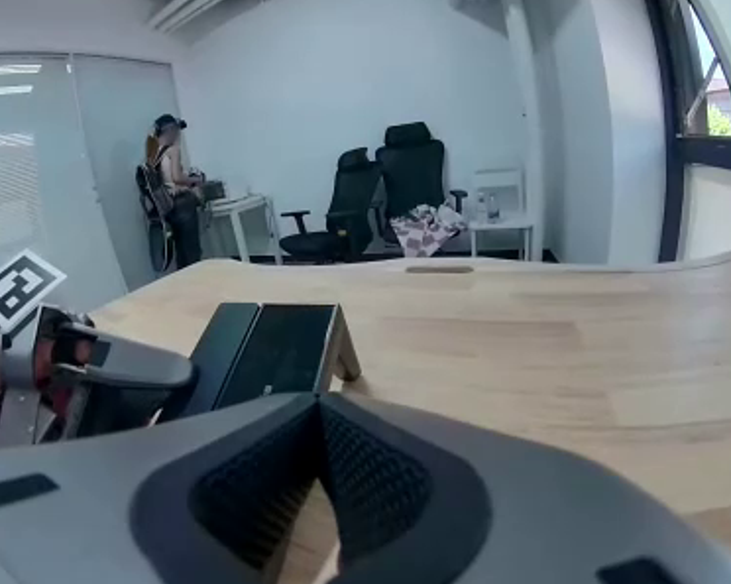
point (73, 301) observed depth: 1.8 metres
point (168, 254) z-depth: 2.1 metres
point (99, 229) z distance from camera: 1.9 metres
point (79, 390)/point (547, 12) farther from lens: point (547, 12)
